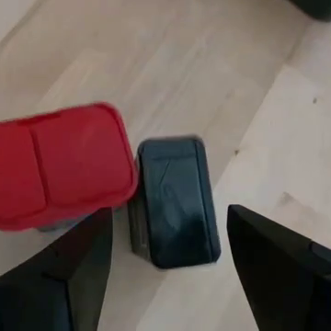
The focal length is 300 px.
Q: how far to strafe and how far to raise or lower to aim at the red tin at pixel [55, 166]
Report lengths in cm.
A: left: 4.5 cm; up: 1.2 cm
Q: Along the gripper's forward direction, how far do the fingertips have left to the dark tin at pixel [174, 199] (cm)?
A: 2.0 cm
Q: What side-to-side motion aligns the claw with the dark tin at pixel [174, 199] (cm)?
A: right: 0.5 cm
